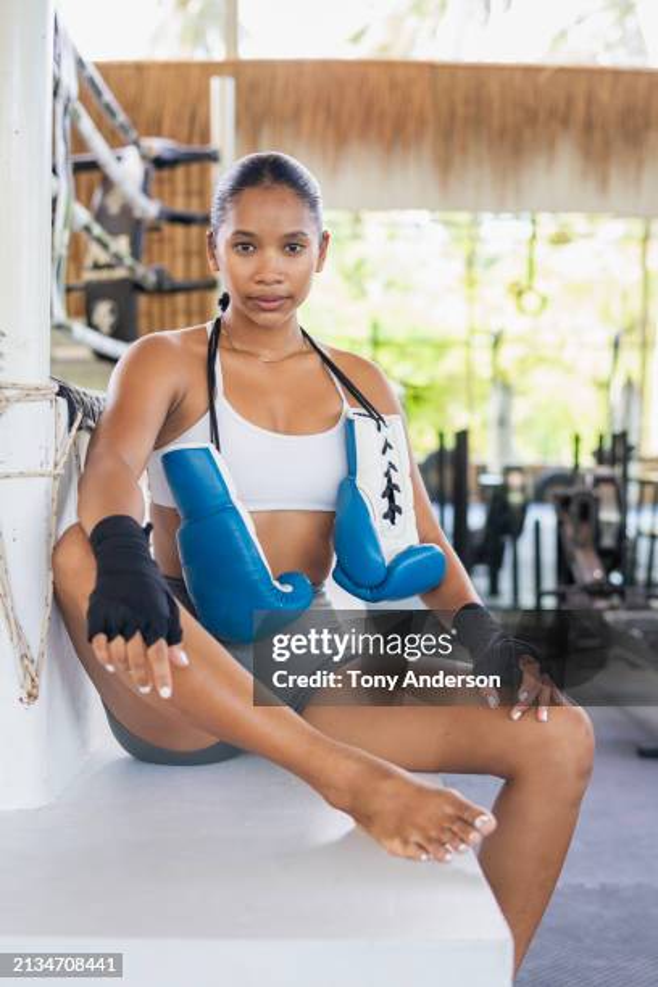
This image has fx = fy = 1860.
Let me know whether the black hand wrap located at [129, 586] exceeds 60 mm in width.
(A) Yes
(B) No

A

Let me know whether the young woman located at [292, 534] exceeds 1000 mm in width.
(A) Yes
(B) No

B

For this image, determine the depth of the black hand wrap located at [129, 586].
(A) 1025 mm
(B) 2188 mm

B

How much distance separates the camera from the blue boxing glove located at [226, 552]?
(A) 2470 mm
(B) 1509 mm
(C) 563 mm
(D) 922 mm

A

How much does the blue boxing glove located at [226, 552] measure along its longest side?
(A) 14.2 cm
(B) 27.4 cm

B

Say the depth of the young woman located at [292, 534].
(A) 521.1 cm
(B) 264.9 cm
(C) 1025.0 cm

B

